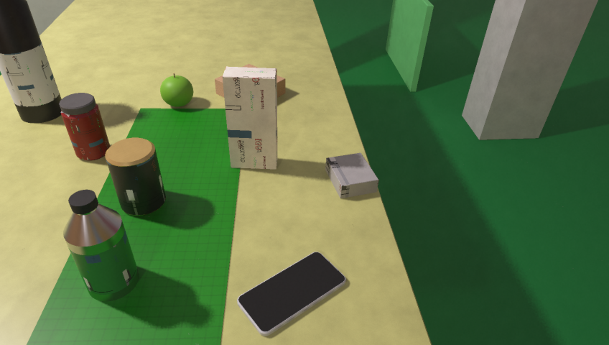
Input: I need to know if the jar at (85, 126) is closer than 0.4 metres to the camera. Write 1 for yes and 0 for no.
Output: 0
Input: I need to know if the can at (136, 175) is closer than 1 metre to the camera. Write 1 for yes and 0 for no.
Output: 1
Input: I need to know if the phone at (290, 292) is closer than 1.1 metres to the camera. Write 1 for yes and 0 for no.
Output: 1
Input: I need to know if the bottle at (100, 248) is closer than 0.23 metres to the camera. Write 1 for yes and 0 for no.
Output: 0
